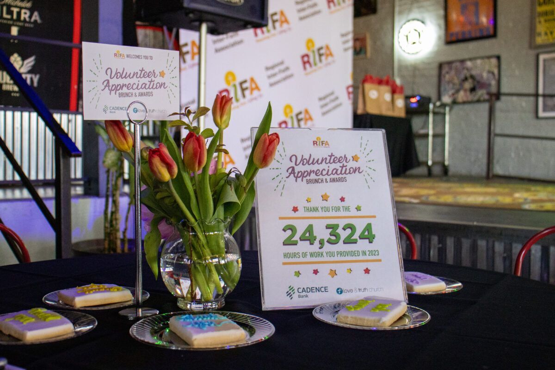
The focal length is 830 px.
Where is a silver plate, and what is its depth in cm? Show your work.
Location: (174, 342)
Endpoints: (129, 331), (274, 328)
Apparent span = √((274 − 129)² + (331 − 328)²) = 145 px
Physical span ≈ 19.8 cm
Distance = focal length × physical span ÷ apparent span = 830 × 19.8 ÷ 145 = 113.3 cm
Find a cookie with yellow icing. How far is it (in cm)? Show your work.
Location: (94, 295)
Endpoints: (58, 297), (130, 293)
Apparent span = √((130 − 58)² + (297 − 293)²) = 72 px
Physical span ≈ 11.2 cm
Distance = focal length × physical span ÷ apparent span = 830 × 11.2 ÷ 72 = 129.1 cm
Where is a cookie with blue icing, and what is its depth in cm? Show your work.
Location: (206, 329)
Endpoints: (169, 325), (245, 334)
Apparent span = √((245 − 169)² + (334 − 325)²) = 77 px
Physical span ≈ 10.1 cm
Distance = focal length × physical span ÷ apparent span = 830 × 10.1 ÷ 77 = 108.9 cm
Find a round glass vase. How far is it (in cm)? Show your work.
Location: (200, 264)
Endpoints: (194, 309), (206, 223)
Apparent span = √((206 − 194)² + (309 − 223)²) = 87 px
Physical span ≈ 13.0 cm
Distance = focal length × physical span ÷ apparent span = 830 × 13.0 ÷ 87 = 124.0 cm
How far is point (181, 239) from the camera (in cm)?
125.0
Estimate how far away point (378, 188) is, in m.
1.401
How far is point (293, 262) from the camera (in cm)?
132.9
